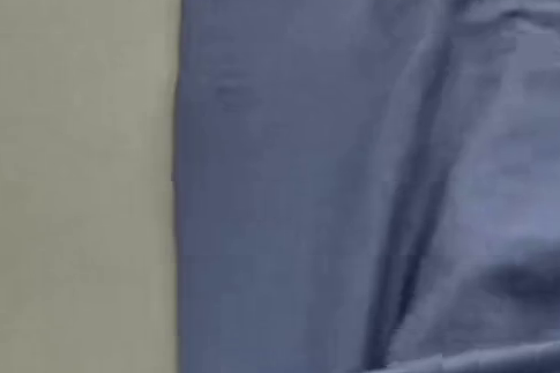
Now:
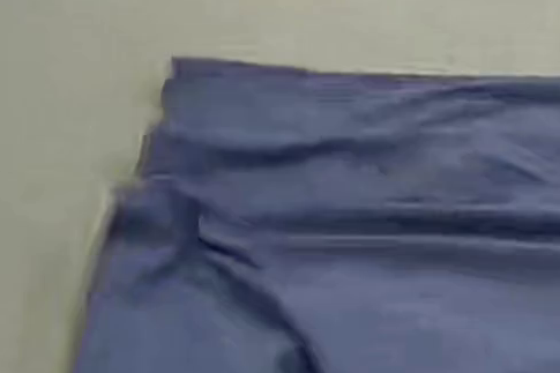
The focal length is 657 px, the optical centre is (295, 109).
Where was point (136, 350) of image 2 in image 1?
[244, 100]
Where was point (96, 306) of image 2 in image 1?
[184, 68]
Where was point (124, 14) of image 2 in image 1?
out of view
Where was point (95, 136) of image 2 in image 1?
out of view
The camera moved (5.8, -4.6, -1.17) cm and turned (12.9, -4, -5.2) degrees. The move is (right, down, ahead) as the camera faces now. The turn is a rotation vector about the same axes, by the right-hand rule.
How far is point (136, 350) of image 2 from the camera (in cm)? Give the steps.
Same point in image 1: (244, 100)
Lens distortion: too large to triangulate
Depth ≈ 24.1 cm
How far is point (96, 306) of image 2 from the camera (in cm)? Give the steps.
Same point in image 1: (184, 68)
Lens distortion: too large to triangulate
Depth ≈ 26.3 cm
